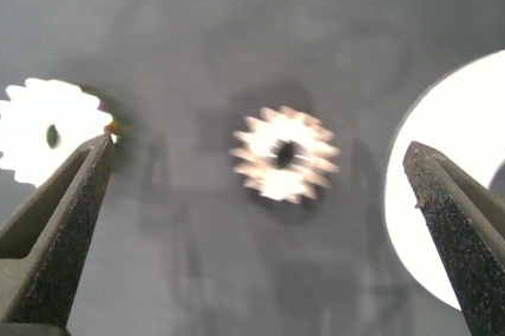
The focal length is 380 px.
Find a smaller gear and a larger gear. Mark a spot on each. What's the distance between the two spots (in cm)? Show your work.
Smaller gear: at (286, 152), depth ≈ 18.2 cm
Larger gear: at (44, 127), depth ≈ 17.4 cm
Gap across the image ≈ 11.2 cm
Depth gap = 18.2 - 17.4 = 0.8 cm
Straight-line distance = √(gap across the image² + depth gap²) = √(11.2² + 0.8²) = 11.2 cm
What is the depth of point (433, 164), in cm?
10.9
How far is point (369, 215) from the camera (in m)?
0.201
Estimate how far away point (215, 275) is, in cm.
21.0
